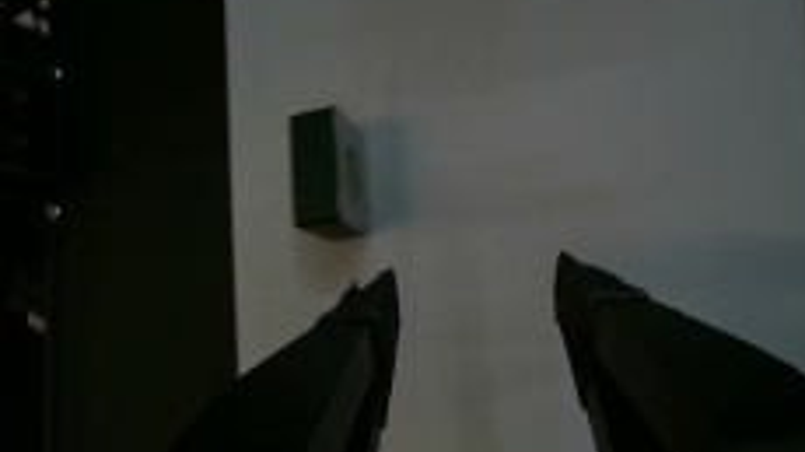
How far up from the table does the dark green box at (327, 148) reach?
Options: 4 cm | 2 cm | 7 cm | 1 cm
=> 4 cm
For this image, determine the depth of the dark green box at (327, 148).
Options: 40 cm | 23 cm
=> 23 cm
